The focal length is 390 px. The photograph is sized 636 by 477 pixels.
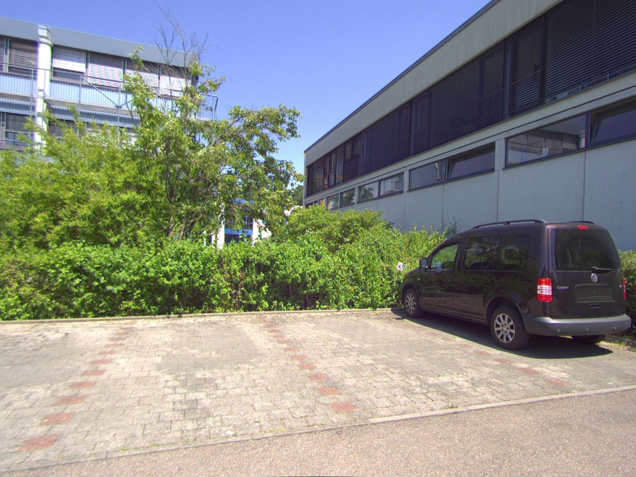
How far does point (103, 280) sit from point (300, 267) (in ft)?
12.5

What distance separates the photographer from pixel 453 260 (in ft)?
22.9

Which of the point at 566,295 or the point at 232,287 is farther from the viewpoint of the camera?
the point at 232,287

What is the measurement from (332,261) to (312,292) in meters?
0.87

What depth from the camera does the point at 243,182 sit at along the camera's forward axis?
11.5 meters

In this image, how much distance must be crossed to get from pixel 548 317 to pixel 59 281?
807 cm

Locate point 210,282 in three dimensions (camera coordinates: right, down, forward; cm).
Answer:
(-222, 87, 804)

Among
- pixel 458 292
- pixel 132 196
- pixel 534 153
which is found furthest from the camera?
pixel 534 153

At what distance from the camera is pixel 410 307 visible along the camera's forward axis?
325 inches

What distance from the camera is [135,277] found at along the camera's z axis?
7.51 metres

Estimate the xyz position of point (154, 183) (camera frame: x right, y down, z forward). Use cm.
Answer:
(-391, -128, 942)

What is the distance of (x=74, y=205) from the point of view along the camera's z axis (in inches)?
310

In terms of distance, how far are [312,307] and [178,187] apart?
4.91 meters

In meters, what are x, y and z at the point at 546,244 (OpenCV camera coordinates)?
(3.11, 0.08, 5.31)

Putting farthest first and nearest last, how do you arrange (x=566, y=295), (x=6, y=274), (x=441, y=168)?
1. (x=441, y=168)
2. (x=6, y=274)
3. (x=566, y=295)

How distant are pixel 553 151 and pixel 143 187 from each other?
421 inches

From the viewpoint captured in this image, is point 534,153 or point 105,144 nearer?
point 105,144

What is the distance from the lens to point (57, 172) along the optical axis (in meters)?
7.88

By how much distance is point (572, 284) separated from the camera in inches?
208

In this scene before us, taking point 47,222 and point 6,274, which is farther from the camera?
point 47,222

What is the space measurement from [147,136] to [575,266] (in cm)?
888

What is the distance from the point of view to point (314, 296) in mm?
9302

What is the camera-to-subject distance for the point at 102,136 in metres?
8.38
